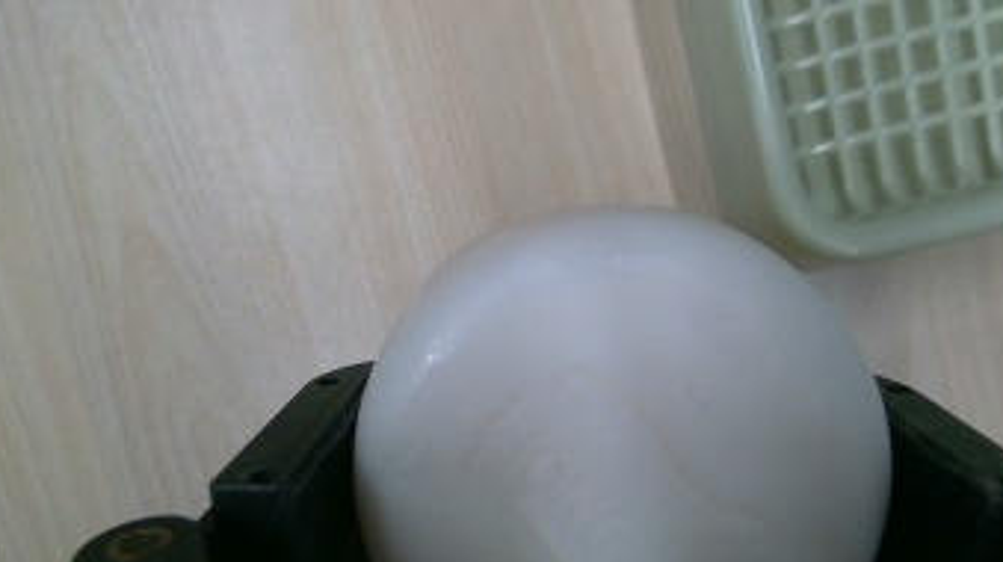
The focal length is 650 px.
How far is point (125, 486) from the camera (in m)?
0.175
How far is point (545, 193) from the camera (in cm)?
16.5
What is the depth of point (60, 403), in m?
0.171
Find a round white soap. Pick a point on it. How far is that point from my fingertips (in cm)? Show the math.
Where the fingertips would meet: at (588, 392), depth ≈ 11.2 cm
Round white soap: at (622, 451), depth ≈ 6.5 cm
Ahead = object depth - fingertip depth = 6.5 - 11.2 = -4.7 cm
Right of the fingertips ≈ 0.0 cm
Down from the fingertips ≈ 0.3 cm
Straight-line distance = √(ahead² + right² + down²) = √((-4.7)² + 0.0² + 0.3²) = 4.7 cm
